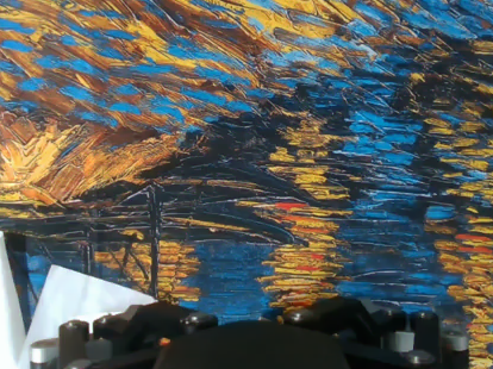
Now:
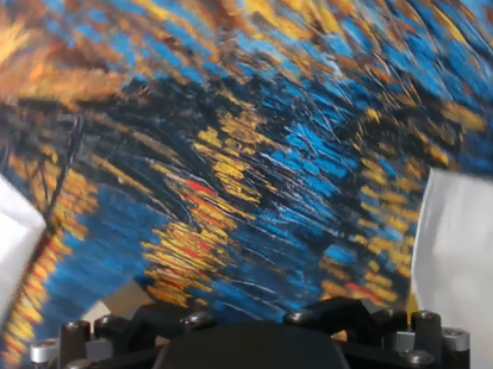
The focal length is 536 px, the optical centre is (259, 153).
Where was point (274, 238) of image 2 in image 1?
[376, 222]
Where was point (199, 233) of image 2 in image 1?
[307, 247]
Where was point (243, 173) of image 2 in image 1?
[324, 175]
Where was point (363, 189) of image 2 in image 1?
[437, 146]
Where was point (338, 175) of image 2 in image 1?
[410, 142]
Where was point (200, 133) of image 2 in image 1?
[271, 156]
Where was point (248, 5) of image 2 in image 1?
[265, 25]
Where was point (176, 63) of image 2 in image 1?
[222, 102]
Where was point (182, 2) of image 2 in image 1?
[204, 46]
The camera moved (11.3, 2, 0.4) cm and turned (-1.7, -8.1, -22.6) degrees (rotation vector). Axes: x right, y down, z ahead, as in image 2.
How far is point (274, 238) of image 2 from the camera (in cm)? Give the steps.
Same point in image 1: (376, 222)
Lens distortion: small
Corrected for the turn = (376, 222) rotated by (1.7, 8.1, 22.6) degrees = (421, 265)
Shift in x = 421 - 274 = 147 px
Pixels from centre = 421 - 259 = 162 px
Depth = (focal length * move right - pixels from centre * move ahead) / shift = (536 * 11.3 - 162 * 0.4) / 147 = (6056.8 - 64.8) / 147 = 5992 / 147 = 40.8 cm
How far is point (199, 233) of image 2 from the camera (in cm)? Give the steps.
Same point in image 1: (307, 247)
Lens distortion: small
Corrected for the turn = (307, 247) rotated by (1.7, 8.1, 22.6) degrees = (345, 259)
Shift in x = 345 - 199 = 146 px
Pixels from centre = 345 - 259 = 86 px
Depth = (focal length * move right - pixels from centre * move ahead) / shift = (536 * 11.3 - 86 * 0.4) / 146 = (6056.8 - 34.4) / 146 = 6022.4 / 146 = 41.2 cm
